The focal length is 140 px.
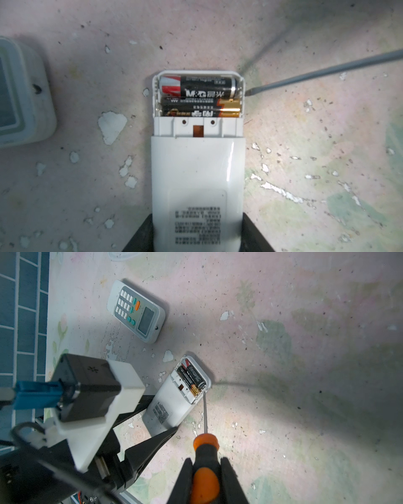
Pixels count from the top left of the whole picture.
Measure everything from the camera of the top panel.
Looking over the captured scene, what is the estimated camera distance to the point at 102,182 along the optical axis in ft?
0.32

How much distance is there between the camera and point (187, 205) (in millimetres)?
81

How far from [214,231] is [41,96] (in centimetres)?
12.6

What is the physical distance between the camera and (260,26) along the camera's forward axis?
0.314 ft

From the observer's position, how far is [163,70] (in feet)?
0.31

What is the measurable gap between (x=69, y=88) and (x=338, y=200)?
0.657 ft

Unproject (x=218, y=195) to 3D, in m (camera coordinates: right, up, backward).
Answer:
(0.012, -0.031, -0.081)

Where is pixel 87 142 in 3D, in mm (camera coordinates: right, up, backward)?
(-73, -3, -95)

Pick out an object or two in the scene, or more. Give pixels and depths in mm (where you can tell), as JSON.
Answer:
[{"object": "red-and-black battery", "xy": [197, 87], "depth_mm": 83}, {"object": "black-and-gold battery", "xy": [199, 109], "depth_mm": 84}, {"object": "open remote", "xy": [197, 170]}]

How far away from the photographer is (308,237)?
10.2 centimetres

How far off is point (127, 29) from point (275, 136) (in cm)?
12.1

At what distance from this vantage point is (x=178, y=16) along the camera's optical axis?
94mm

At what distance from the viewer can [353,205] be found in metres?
0.10

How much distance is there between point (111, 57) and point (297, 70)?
12.6cm

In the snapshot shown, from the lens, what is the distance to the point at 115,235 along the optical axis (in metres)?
0.10
